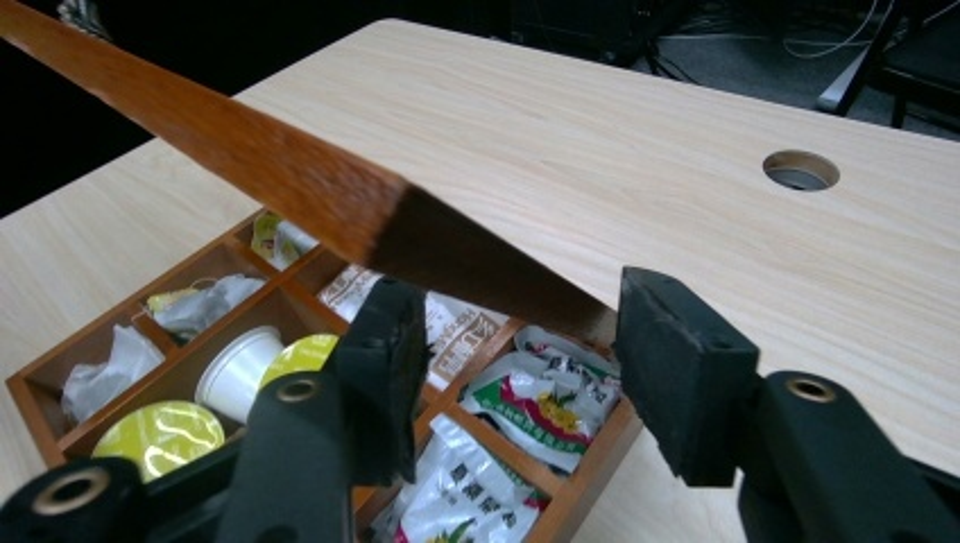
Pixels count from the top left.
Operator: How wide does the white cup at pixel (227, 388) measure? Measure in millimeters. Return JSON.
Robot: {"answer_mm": 23}
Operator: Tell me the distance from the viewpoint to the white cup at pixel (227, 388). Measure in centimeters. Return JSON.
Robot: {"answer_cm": 23.9}
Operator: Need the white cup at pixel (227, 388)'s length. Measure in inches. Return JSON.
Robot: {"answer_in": 1.8}
